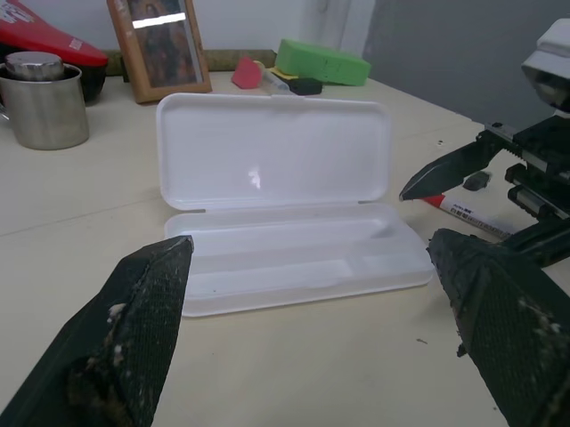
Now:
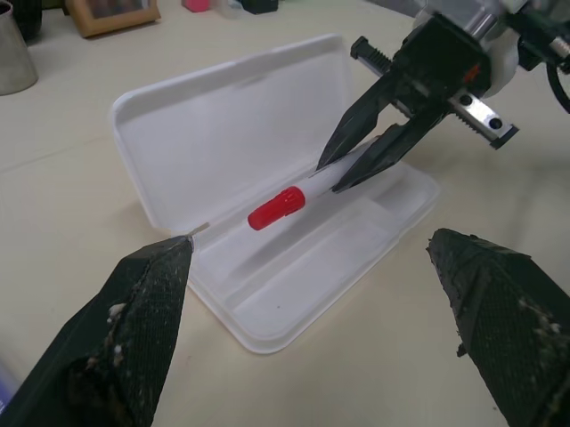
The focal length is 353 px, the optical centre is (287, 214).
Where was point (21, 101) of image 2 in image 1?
[69, 157]
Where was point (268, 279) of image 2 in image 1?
[314, 390]
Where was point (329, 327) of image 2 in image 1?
out of view
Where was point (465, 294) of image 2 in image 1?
on the gripper
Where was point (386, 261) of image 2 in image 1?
[452, 379]
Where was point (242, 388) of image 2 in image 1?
out of view
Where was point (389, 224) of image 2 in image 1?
[452, 331]
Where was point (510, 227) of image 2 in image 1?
out of view
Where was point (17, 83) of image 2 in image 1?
[69, 139]
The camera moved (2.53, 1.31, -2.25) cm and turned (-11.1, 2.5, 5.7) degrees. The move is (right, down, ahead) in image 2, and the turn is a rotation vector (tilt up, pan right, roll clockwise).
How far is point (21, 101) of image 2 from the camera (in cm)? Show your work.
In image 1: (69, 157)
Lens distortion: too large to triangulate
Depth ≈ 35.7 cm
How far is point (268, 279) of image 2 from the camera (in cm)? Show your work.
In image 1: (314, 390)
Lens distortion: small
Corrected for the turn = (314, 390) rotated by (11.1, -2.5, -5.7) degrees = (310, 308)
Disparity in x = 310 − 268 = 42 px
Pixels from centre = 310 − 287 = 23 px
Depth = (focal length × move right − pixels from centre × move ahead) / disparity = (353 × 2.53 − 23 × (-2.25)) / 42 = (893.09 − (-51.75)) / 42 = 944.84 / 42 = 22.5 cm
